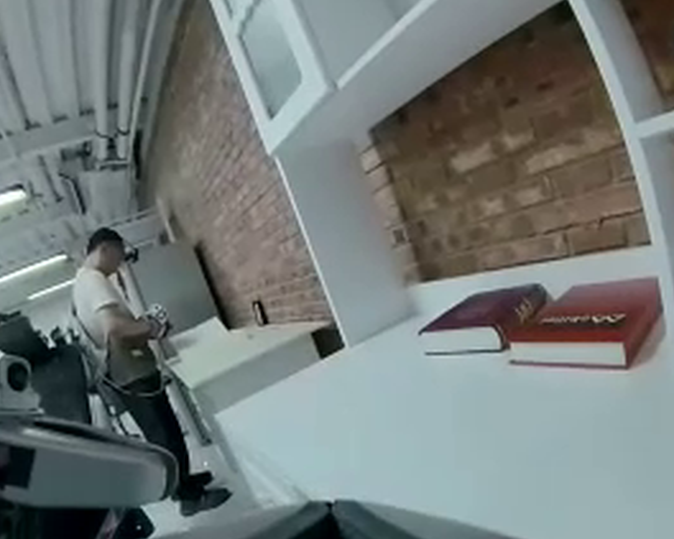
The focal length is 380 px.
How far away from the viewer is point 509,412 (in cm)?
40.0

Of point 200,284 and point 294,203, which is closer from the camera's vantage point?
point 294,203

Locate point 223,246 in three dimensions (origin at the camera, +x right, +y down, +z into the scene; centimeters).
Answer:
(-71.3, -15.1, 237.7)

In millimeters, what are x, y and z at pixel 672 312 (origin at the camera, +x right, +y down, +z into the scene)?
(370, 40, 347)

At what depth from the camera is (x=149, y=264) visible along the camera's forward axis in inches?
101.34

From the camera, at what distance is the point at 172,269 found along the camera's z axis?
2.656 meters

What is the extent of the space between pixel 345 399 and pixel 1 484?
1.740ft

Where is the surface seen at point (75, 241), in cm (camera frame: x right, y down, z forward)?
(-294.9, -36.8, 387.7)

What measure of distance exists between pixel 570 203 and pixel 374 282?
503mm

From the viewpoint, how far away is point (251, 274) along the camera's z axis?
215.4 centimetres

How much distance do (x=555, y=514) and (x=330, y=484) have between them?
23.5 cm

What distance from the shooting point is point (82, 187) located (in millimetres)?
3588

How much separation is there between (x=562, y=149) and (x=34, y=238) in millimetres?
4770

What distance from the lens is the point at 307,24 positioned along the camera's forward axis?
67.2cm

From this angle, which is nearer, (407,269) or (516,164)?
(516,164)

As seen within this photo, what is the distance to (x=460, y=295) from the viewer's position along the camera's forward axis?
0.899m

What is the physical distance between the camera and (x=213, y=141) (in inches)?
78.49

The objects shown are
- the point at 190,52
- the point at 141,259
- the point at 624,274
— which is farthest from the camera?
the point at 141,259

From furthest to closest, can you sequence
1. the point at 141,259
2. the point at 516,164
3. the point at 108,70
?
1. the point at 141,259
2. the point at 108,70
3. the point at 516,164

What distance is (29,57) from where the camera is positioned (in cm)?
196.9

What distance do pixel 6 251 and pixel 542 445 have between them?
4.902 m

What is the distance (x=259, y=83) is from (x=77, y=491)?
3.011ft

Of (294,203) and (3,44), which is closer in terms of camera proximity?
(294,203)
